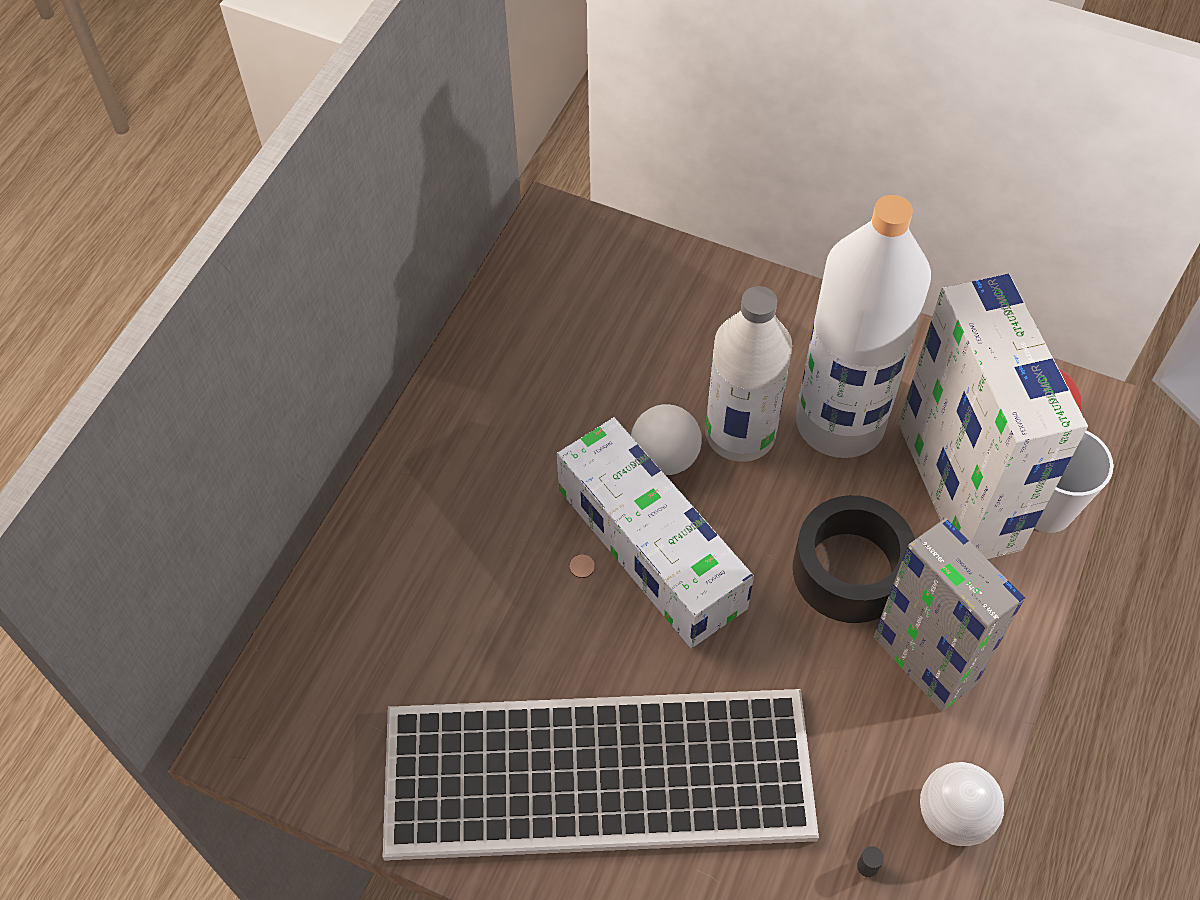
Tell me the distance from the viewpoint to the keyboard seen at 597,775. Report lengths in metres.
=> 1.22 m, roughly.
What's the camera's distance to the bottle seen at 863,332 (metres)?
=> Estimated at 1.22 m.
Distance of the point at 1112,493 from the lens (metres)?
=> Estimated at 2.38 m.
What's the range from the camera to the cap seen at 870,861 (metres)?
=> It's about 1.16 m away.
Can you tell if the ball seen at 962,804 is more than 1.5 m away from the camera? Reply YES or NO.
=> NO.
